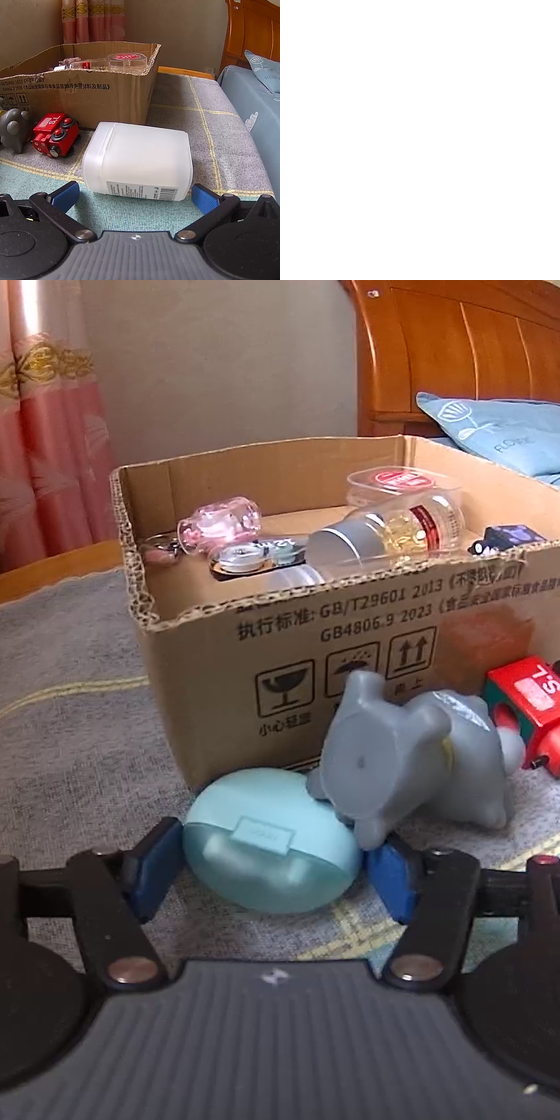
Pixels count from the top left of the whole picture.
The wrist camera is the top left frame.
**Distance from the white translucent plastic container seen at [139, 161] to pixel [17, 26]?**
Close to 573mm.

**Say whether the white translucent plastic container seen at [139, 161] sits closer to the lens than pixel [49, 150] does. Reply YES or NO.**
YES

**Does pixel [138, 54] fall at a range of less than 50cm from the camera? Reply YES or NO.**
YES

